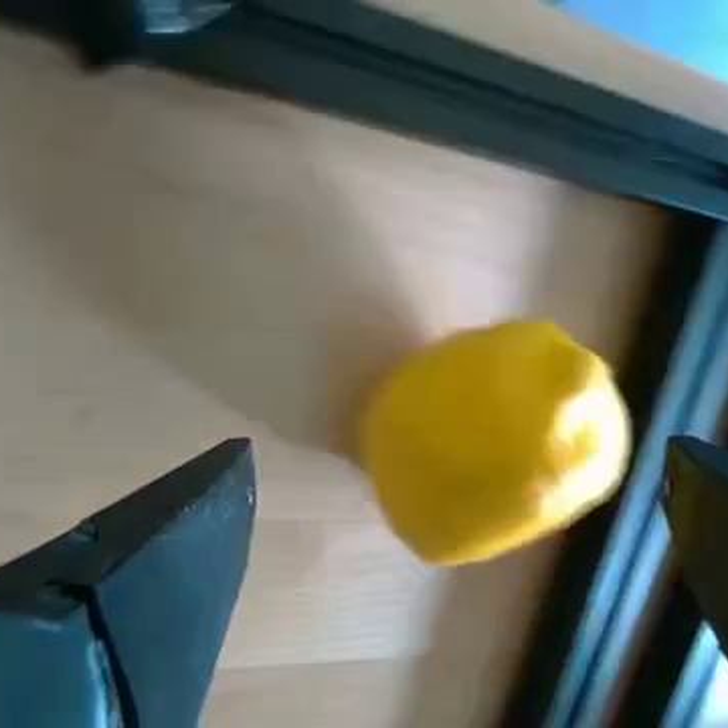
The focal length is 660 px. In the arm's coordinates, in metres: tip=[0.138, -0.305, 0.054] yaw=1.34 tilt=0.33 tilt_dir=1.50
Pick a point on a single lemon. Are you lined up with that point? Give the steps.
Single lemon: at (498, 439)
Going straight down, the gripper lands at: (389, 403)
Gap right in the image ≈ 0.016 m
Gap up in the image ≈ -0.001 m
Image right, in the arm's axes = (cos(yaw), sin(yaw)) = (cos(1.34), sin(1.34)) = (0.229, 0.973)
Image up, in the arm's axes = (-sin(yaw), cos(yaw)) = (-0.973, 0.229)
Move = gap right × image right + gap up × image up = 0.016 × (0.229, 0.973) + (-0.001) × (-0.973, 0.229) = (0.005, 0.015) m
New position = tip + move = (0.138, -0.305) + (0.005, 0.015) = (0.143, -0.290) m
Distance to move = √(0.005² + 0.015²) = 0.016 m
Lined up (within 0.02 m)? 0.016 < 0.02, so yes
